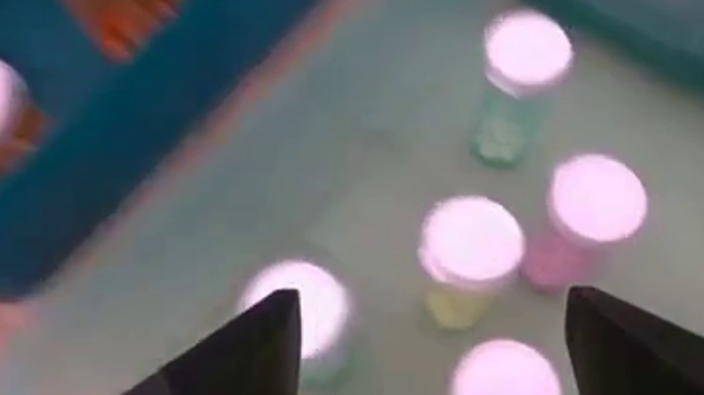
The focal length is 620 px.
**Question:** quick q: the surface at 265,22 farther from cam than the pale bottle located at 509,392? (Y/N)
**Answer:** Y.

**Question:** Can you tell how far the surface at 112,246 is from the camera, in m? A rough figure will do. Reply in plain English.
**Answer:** The surface at 112,246 sits about 0.23 m away.

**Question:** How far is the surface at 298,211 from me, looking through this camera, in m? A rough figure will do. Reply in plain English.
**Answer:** The camera is 0.23 m from the surface at 298,211.

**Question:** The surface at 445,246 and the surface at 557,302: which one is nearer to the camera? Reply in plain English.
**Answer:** The surface at 445,246.

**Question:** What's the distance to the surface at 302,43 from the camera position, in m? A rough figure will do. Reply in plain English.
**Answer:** Roughly 0.26 m.

